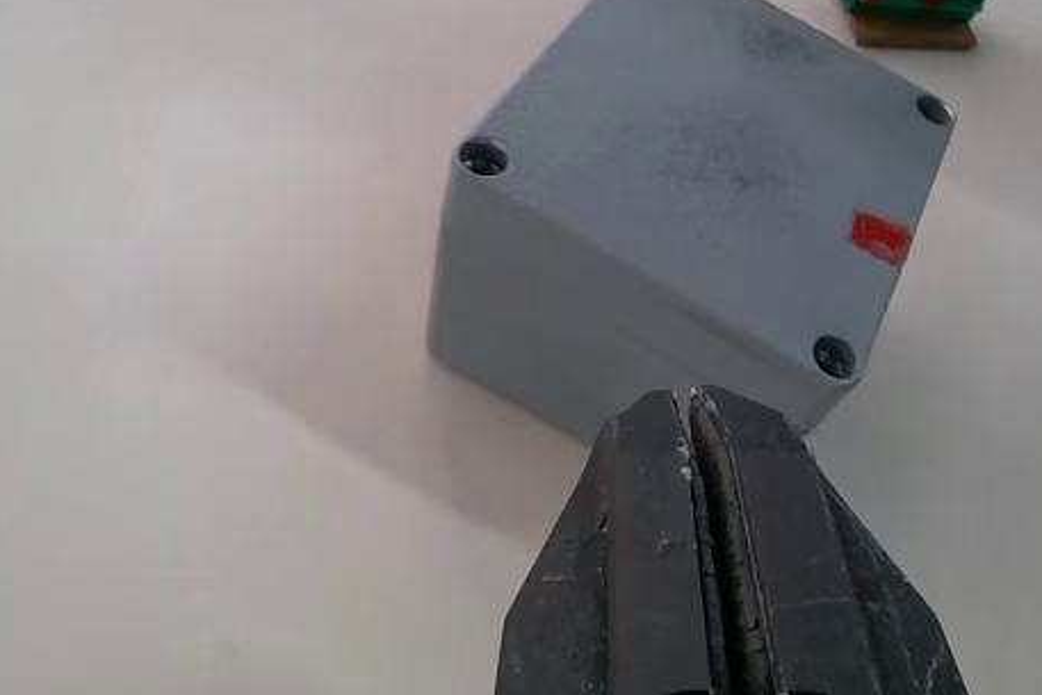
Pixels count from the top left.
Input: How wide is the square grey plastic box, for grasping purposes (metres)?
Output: ~0.070 m
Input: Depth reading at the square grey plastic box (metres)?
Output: ~0.143 m
